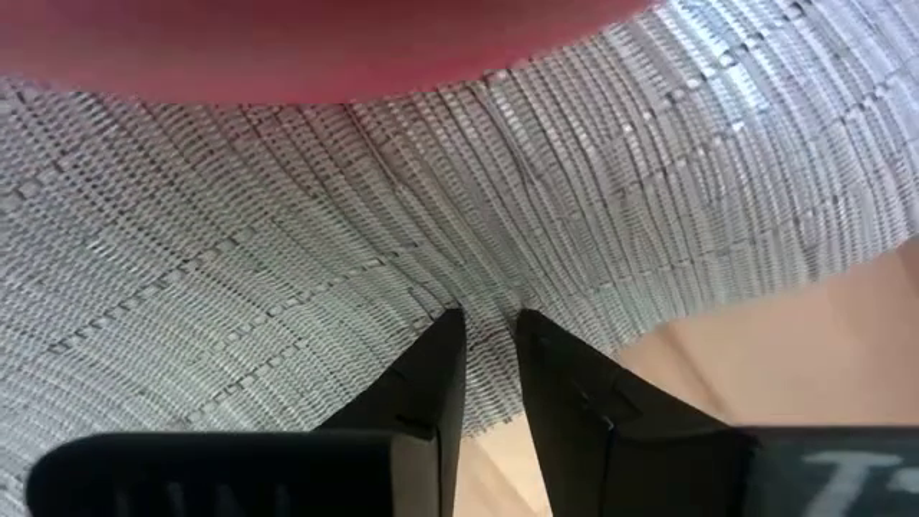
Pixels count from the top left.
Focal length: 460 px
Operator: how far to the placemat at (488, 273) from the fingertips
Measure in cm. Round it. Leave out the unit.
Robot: 2
